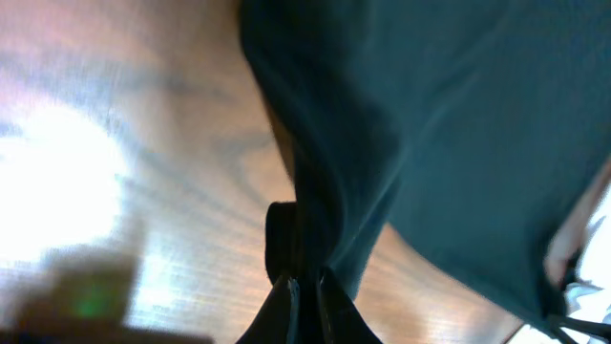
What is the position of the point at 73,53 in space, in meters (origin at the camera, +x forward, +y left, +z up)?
(0.171, 0.130, 0.066)

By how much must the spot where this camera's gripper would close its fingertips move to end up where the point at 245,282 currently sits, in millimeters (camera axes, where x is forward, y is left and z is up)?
(166, 51, -59)

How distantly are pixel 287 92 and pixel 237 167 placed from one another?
0.219ft

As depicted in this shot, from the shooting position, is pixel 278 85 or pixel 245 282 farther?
pixel 245 282

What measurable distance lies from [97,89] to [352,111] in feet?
0.583

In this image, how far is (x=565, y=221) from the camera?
0.496 m

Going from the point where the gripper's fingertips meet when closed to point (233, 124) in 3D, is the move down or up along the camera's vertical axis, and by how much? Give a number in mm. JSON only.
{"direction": "up", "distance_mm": 67}

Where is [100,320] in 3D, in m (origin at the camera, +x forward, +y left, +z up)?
(0.216, 0.146, -0.105)

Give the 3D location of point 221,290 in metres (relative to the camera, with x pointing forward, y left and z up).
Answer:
(0.253, 0.070, -0.096)

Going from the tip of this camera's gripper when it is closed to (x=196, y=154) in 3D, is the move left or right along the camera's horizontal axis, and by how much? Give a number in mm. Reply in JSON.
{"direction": "left", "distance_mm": 76}

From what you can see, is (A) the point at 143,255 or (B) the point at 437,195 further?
(B) the point at 437,195

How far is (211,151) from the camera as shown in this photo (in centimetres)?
21.9

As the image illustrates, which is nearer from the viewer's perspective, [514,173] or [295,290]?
[295,290]

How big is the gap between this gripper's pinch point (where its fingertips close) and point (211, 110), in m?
0.153

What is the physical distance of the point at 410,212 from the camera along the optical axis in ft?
1.073

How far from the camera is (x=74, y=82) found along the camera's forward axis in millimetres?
174

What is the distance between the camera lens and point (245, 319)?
0.891ft

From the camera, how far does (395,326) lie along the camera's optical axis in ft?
1.223

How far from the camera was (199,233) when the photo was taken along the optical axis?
9.11 inches

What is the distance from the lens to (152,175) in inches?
8.12

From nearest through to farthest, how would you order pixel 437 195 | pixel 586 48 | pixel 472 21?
pixel 472 21 → pixel 437 195 → pixel 586 48

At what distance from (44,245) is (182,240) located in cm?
8.0

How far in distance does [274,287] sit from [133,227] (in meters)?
0.173

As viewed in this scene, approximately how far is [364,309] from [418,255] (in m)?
0.087

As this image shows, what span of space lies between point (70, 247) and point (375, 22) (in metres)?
0.270

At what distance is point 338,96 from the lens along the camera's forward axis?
24.8 cm

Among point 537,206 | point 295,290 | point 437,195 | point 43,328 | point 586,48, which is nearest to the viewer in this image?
point 295,290
